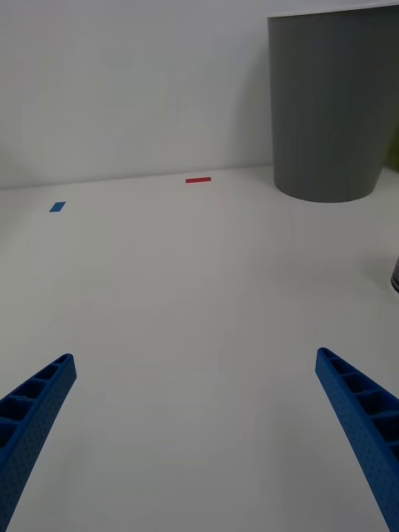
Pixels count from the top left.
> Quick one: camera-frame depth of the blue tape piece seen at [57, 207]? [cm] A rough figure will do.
approx. 55 cm
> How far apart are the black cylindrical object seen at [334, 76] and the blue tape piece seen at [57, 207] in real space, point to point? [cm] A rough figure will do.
approx. 45 cm
